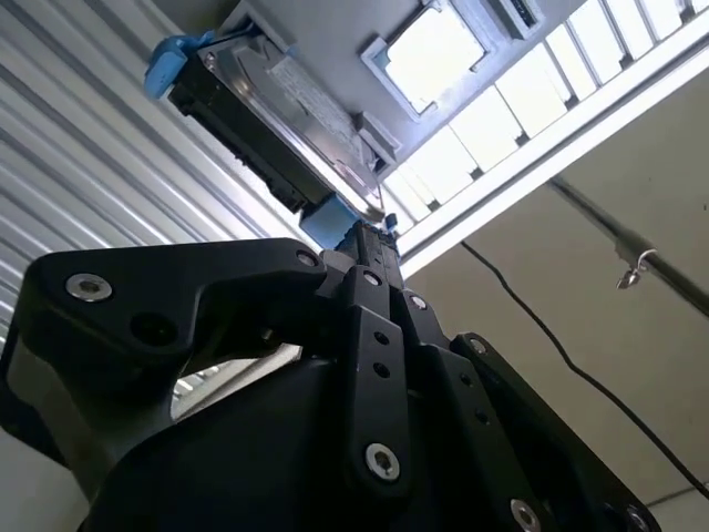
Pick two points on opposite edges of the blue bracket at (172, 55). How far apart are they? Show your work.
True span ≈ 1.1 cm
Endpoints: (159, 43), (183, 66)
Span in pixels = √((183 - 159)² + (66 - 43)²) = 33 px
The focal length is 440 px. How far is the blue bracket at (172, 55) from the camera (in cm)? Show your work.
Depth = focal length · true span / span in pixels = 440 · 1.1 / 33 = 14.7 cm
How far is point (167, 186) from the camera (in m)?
0.329
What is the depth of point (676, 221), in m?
1.045
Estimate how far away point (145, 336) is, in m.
0.073
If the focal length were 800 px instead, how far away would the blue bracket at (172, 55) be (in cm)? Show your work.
Depth = focal length · true span / span in pixels = 800 · 1.1 / 33 = 26.7 cm
